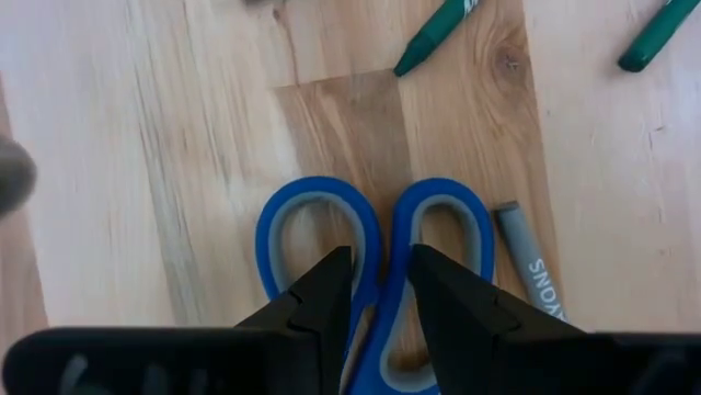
Query: Which of the blue-handled scissors or the grey crayon would a right-to-left scan of the image pass over first?
Result: The grey crayon.
Query: Relative to the grey crayon, which way, left or right in the camera view, is the gripper's sideways misalignment?
Result: Left.
